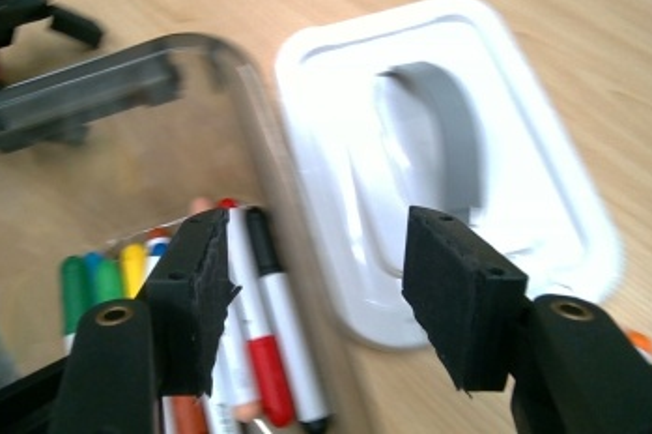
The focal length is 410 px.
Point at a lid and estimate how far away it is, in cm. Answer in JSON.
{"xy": [460, 158], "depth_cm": 22.7}
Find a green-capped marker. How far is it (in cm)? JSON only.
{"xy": [75, 298], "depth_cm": 23.3}
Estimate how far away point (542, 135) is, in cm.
25.7
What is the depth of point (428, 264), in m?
0.089
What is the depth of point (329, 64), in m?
0.301
